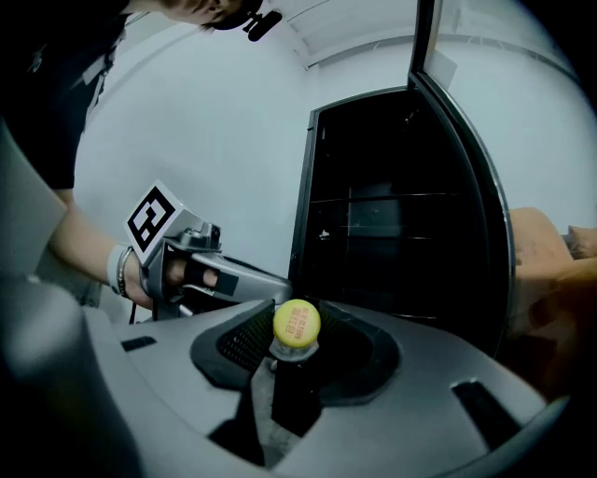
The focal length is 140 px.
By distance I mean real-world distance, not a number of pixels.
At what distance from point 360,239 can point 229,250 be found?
532 millimetres

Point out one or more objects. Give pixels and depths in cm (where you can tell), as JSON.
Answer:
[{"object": "dark bottle", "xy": [293, 397]}, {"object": "yellow cap", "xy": [297, 323], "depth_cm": 8.1}]

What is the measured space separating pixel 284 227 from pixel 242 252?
26.0cm

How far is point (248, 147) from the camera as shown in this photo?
594 millimetres

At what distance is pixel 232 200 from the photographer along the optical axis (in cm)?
54.9

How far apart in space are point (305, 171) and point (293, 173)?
482mm

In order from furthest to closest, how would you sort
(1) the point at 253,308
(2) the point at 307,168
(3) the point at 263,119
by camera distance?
1. (3) the point at 263,119
2. (2) the point at 307,168
3. (1) the point at 253,308

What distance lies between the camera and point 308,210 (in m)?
0.329

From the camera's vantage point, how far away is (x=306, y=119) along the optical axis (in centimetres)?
87.8

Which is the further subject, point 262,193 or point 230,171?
point 262,193

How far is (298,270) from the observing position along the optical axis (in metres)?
0.305

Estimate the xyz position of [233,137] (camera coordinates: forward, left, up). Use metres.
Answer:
(0.524, 0.286, 0.426)

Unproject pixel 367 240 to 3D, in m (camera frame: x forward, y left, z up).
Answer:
(0.524, -0.273, -0.027)

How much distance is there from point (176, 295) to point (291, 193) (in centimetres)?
72.2

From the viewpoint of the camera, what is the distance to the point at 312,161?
35.4cm

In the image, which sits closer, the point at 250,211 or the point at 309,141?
the point at 309,141

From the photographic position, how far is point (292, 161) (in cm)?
82.5

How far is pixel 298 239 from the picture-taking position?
32.3 centimetres
